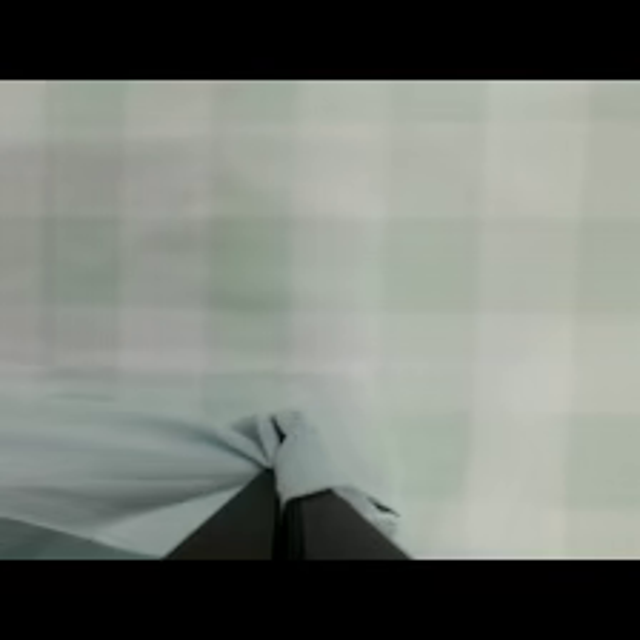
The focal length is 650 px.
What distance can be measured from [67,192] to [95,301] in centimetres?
5.2

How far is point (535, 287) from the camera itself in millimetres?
276

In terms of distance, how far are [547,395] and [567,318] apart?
3.3 centimetres

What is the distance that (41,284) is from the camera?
0.304m

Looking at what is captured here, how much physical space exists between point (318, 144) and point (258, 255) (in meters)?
0.055

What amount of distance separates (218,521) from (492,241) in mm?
187

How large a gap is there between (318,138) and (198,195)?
0.193 ft

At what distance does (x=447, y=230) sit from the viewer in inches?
11.08

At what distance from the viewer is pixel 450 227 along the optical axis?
0.923 ft

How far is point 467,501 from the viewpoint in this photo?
28.0cm

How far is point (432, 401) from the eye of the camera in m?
0.281

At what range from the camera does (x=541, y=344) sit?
10.88 inches

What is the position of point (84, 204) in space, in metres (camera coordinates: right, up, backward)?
(-0.089, 0.070, -0.301)

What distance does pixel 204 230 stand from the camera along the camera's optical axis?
294 mm

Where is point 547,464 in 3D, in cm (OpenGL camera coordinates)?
(11.3, -4.5, -27.5)

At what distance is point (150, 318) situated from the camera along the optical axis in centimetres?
29.8

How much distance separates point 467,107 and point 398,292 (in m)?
0.083

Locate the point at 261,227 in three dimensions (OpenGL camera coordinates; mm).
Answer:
(-7, 58, -292)
